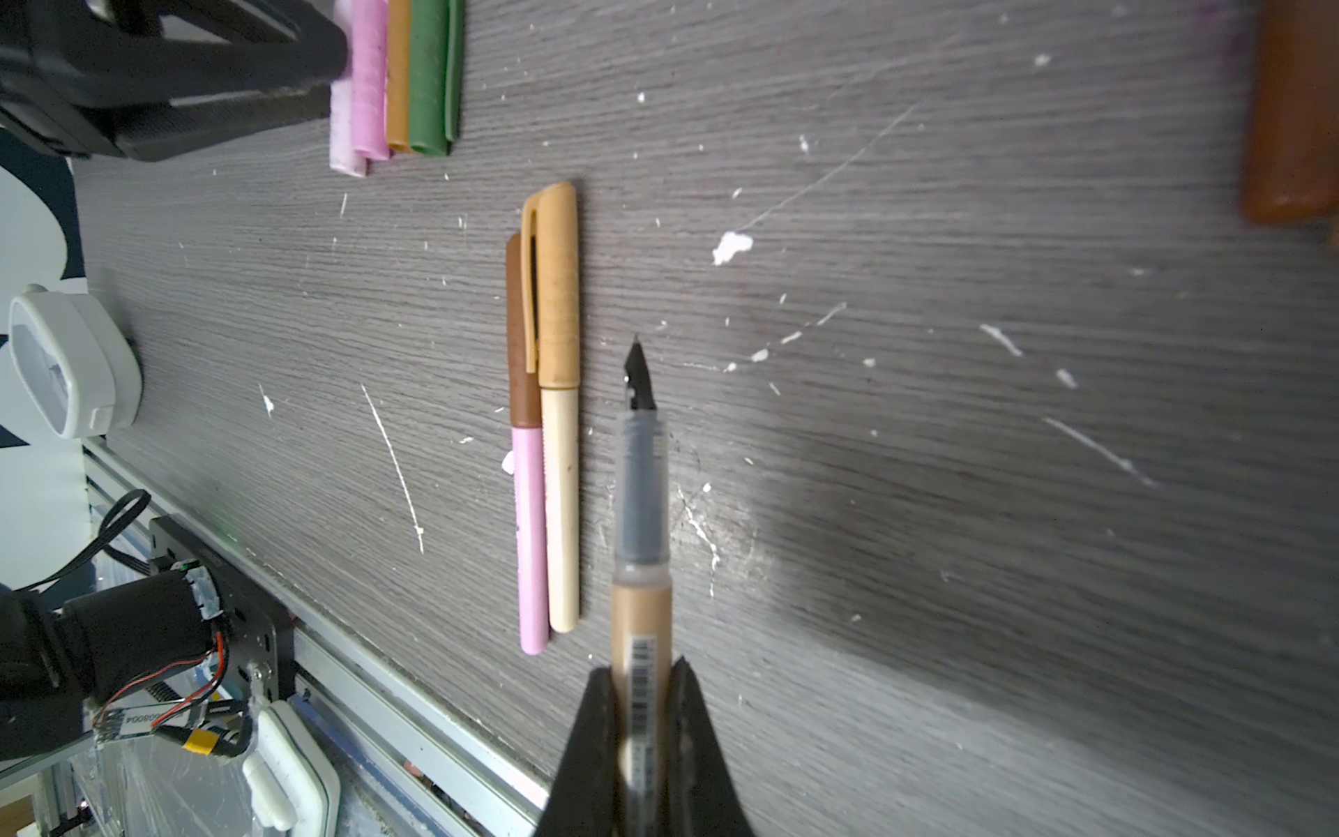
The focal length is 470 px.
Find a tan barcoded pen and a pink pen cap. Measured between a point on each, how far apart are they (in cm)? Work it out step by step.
Tan barcoded pen: pixel (644, 591), depth ≈ 8.5 cm
Pink pen cap: pixel (369, 82), depth ≈ 17.7 cm
Gap in the image plane ≈ 18.0 cm
Depth gap = 17.7 - 8.5 = 9.2 cm
Total distance = √(gap in the image plane² + depth gap²) = √(18.0² + 9.2²) = 20.2 cm
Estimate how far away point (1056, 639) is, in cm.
10.1
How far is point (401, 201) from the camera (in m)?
0.191
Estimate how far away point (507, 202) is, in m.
0.163
